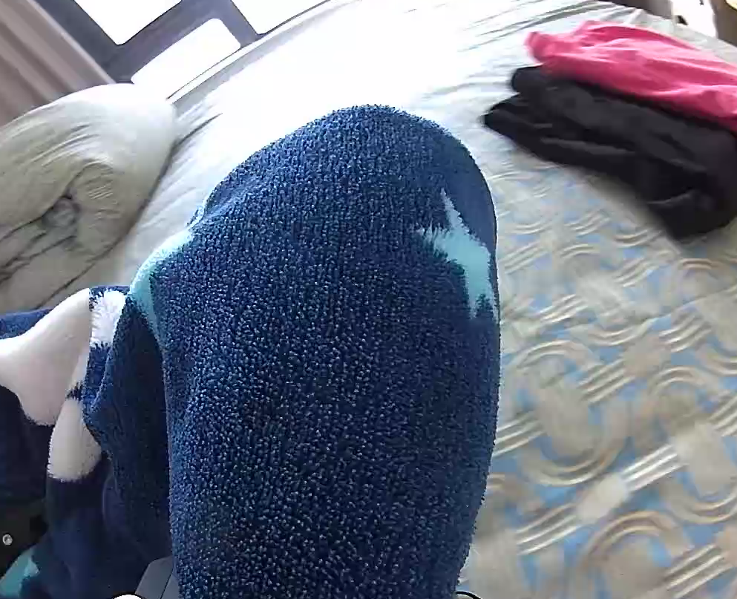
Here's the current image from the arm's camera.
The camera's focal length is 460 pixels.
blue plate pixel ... Not in the image.
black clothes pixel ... (639, 154)
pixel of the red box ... Red box not found.
